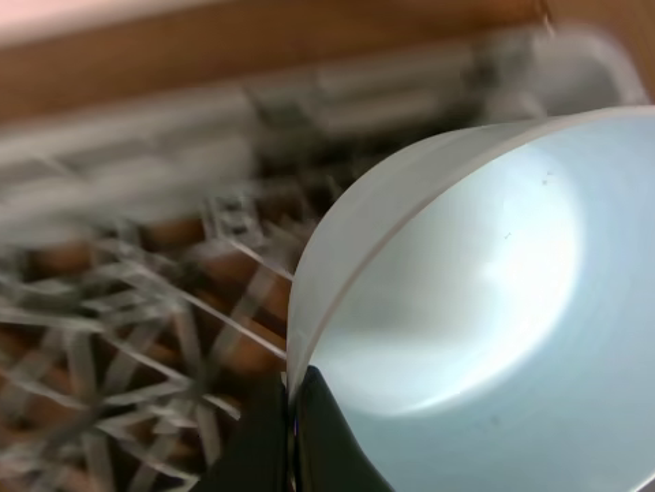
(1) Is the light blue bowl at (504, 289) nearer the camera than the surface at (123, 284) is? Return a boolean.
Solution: True
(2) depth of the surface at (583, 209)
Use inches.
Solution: 5.5
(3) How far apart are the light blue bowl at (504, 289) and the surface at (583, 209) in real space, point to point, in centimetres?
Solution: 3.3
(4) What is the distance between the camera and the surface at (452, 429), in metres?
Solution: 0.150
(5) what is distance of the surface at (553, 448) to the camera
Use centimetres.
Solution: 14.3
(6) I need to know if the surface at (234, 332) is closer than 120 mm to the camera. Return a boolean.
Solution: False
